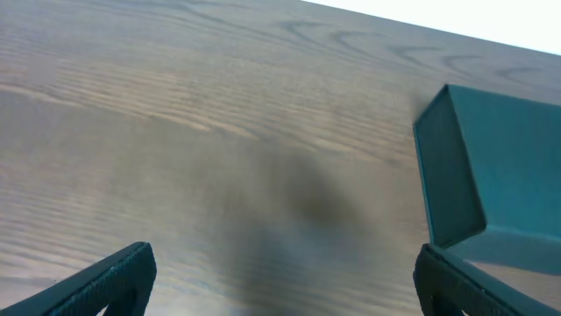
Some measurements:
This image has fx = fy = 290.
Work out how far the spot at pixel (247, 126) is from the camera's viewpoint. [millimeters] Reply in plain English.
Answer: It's about 363 mm away.
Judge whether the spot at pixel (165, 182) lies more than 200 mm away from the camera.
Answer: yep
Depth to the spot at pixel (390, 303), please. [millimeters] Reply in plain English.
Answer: 272 mm, roughly.
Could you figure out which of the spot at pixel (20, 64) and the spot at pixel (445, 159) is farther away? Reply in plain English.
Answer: It would be the spot at pixel (20, 64).
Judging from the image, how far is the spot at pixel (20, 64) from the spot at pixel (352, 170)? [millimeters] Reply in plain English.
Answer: Straight line: 448 mm.
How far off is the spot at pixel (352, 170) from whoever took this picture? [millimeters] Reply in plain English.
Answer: 349 mm from the camera.
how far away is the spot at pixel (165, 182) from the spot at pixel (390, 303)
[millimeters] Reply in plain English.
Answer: Just about 259 mm.
